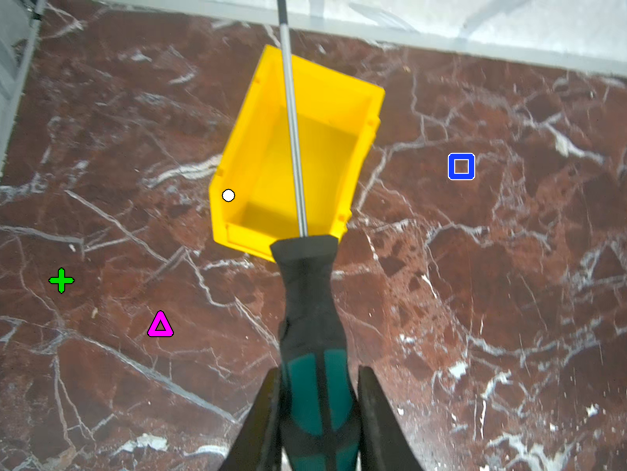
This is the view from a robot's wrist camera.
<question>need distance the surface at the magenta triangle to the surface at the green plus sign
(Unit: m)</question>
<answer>0.119m</answer>
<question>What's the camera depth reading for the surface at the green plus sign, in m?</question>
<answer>0.301m</answer>
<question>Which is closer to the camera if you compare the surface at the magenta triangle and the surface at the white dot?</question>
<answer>The surface at the white dot</answer>
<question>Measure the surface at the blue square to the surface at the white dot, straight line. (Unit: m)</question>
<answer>0.274m</answer>
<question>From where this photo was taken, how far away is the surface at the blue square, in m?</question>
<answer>0.319m</answer>
